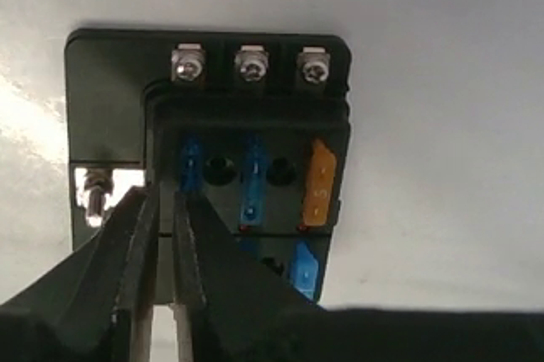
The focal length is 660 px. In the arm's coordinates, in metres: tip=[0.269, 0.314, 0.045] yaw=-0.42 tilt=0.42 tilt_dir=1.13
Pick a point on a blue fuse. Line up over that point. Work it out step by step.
Blue fuse: at (251, 212)
Spot straight below the gripper: (152, 172)
Gap right in the picture ≈ 0.024 m
Gap up in the picture ≈ -0.011 m
Picture right, in the arm's axes = (cos(yaw), sin(yaw)) = (cos(-0.42), sin(-0.42)) = (0.913, -0.408)
Picture up, in the arm's axes = (-sin(yaw), cos(yaw)) = (0.408, 0.913)
Move = gap right × picture right + gap up × picture up = 0.024 × (0.913, -0.408) + (-0.011) × (0.408, 0.913) = (0.017, -0.020) m
New position = tip + move = (0.269, 0.314) + (0.017, -0.020) = (0.286, 0.294) m
Distance to move = √(0.017² + (-0.020)²) = 0.026 m
Lined up to begin with (within 0.02 m)? 0.026 ≥ 0.02, so no
